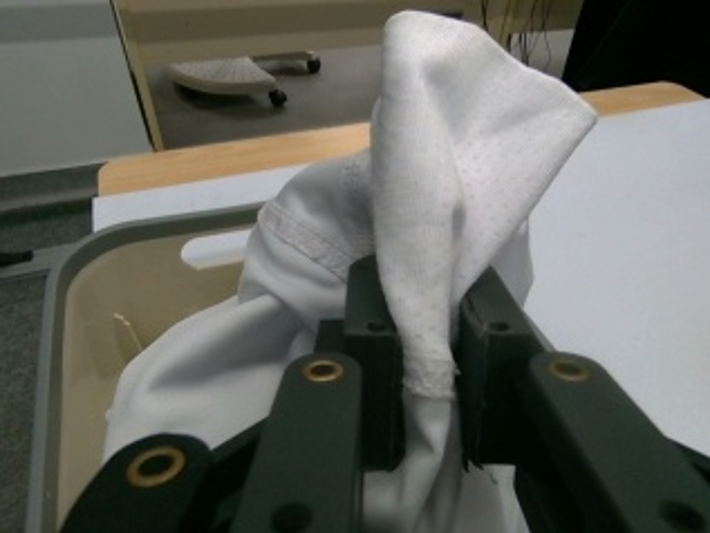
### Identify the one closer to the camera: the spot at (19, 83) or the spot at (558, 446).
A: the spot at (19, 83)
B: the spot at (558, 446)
B

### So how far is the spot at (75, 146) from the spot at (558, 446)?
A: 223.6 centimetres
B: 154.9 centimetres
B

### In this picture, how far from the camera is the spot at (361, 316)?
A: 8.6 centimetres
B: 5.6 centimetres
A

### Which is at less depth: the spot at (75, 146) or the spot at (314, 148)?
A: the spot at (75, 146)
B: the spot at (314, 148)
B

